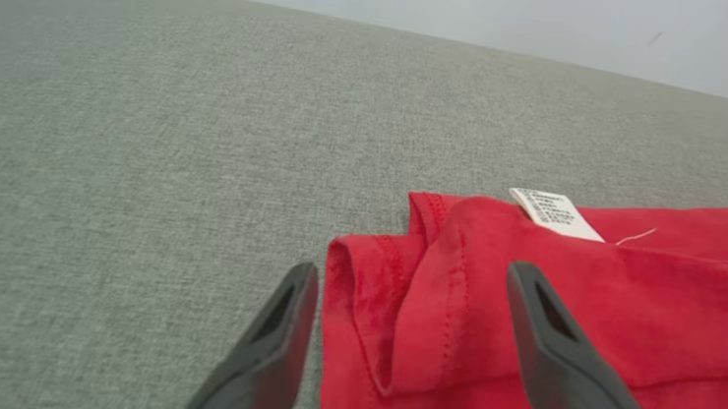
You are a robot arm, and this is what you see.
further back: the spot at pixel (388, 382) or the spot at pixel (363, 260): the spot at pixel (363, 260)
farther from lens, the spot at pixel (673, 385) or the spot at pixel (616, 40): the spot at pixel (616, 40)
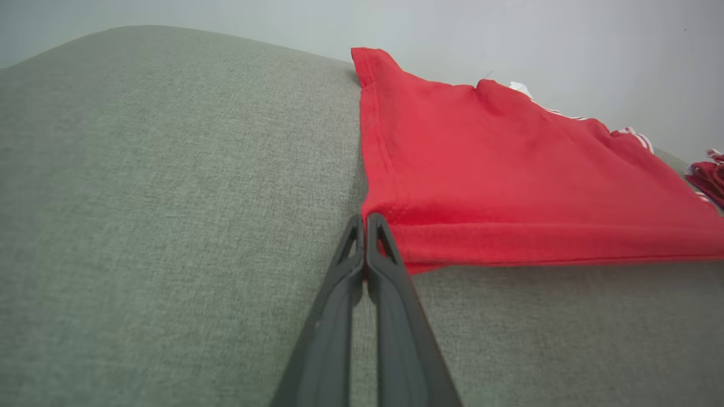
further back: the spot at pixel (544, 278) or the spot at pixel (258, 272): the spot at pixel (544, 278)
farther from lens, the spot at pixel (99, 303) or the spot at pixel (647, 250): the spot at pixel (647, 250)
